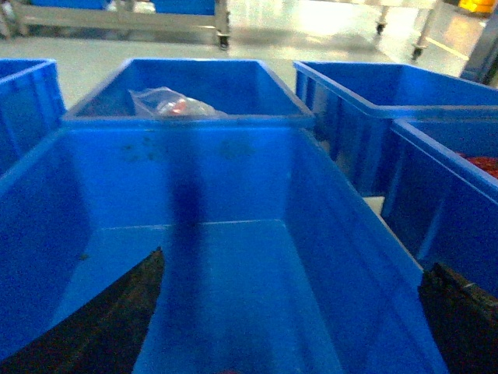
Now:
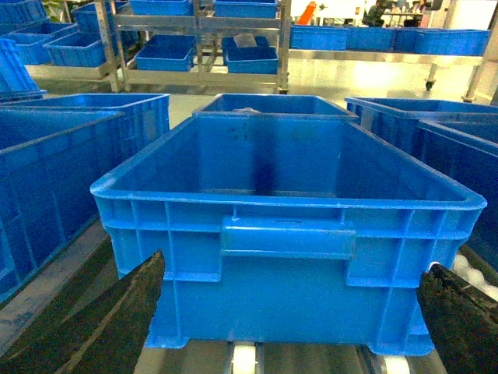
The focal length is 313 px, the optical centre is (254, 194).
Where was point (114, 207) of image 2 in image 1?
out of view
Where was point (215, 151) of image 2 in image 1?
[106, 178]
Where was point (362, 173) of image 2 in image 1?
[322, 227]
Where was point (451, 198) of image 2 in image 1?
out of view
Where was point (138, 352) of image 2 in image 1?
on the gripper
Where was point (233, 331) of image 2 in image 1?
out of view
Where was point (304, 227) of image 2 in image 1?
out of view
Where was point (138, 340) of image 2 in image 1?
on the gripper
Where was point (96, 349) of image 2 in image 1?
on the gripper
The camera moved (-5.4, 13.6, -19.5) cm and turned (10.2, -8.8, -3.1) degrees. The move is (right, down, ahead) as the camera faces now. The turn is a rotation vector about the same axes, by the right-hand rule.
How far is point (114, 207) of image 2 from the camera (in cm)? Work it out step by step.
Match in image 1: out of view, so can't triangulate
Depth by eye ≈ 24.7 cm
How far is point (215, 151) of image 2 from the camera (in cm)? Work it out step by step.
Match in image 1: (106, 178)
Lens distortion: small
With the camera's turn undone = (106, 178) rotated by (-10.2, 8.8, 3.1) degrees = (160, 227)
Shift in y = 227 − 151 = 76 px
Pixels from centre = 227 − 194 = 33 px
Depth = (focal length × move down − pixels from centre × move ahead) ÷ shift = (313 × 13.6 − 33 × (-19.5)) ÷ 76 = (4256.8 − (-643.5)) ÷ 76 = 4900.3 ÷ 76 = 64.5 cm
